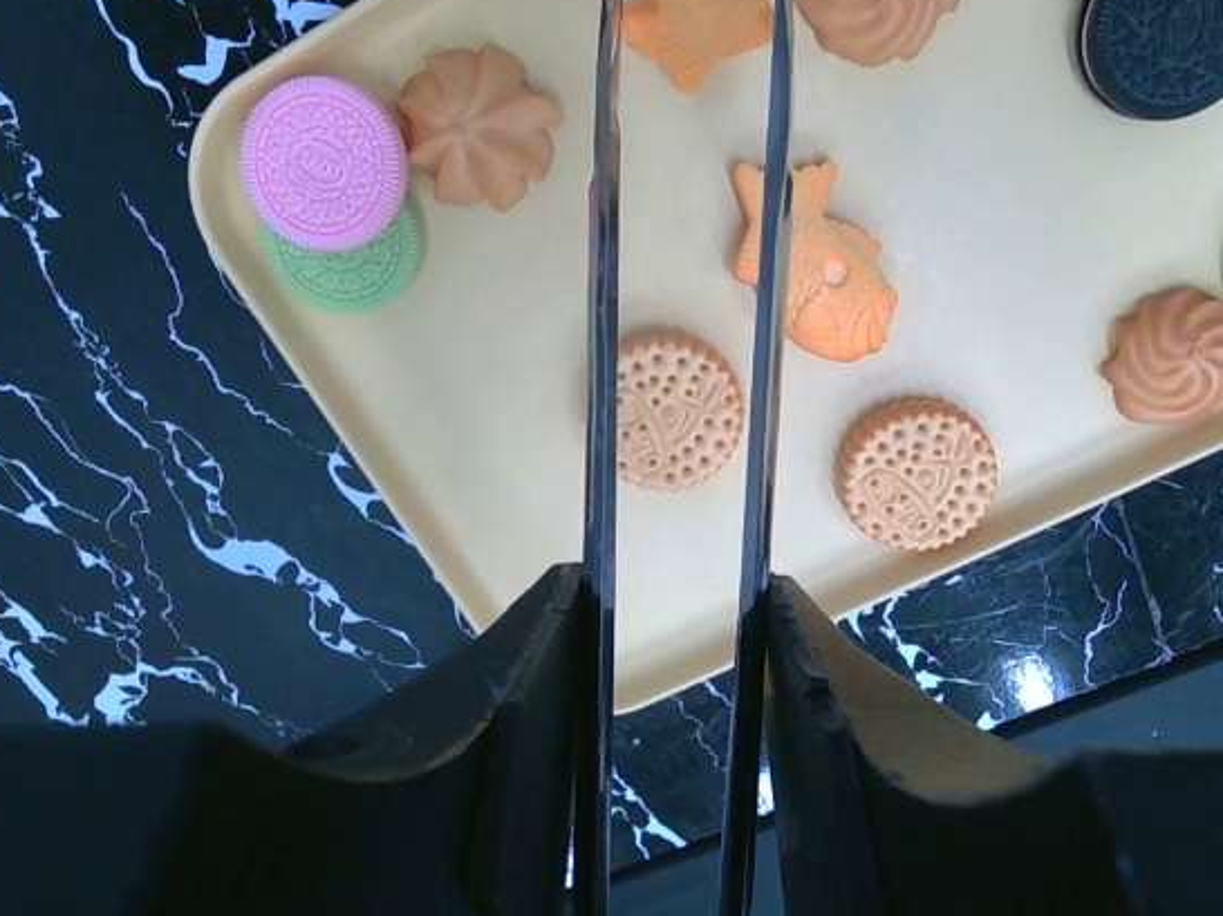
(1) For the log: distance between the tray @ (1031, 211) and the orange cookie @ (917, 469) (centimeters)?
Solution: My estimate is 8.1 centimetres.
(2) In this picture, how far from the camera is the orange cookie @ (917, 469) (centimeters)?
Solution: I'd estimate 26.6 centimetres.
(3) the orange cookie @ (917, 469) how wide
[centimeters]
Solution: 4.9 centimetres or so.
